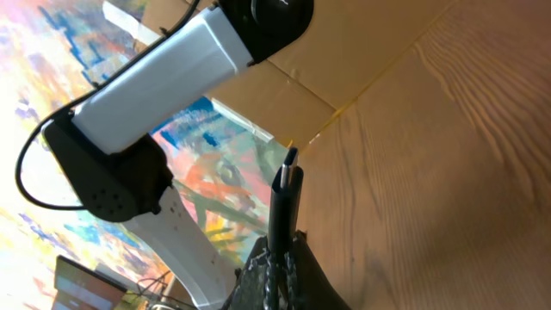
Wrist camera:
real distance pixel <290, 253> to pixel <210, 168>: 101.1 cm.
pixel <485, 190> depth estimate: 33.0 cm.
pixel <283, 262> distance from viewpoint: 7.4 cm.
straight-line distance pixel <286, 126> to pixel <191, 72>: 65.8 cm.
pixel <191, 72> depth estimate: 23.5 cm.
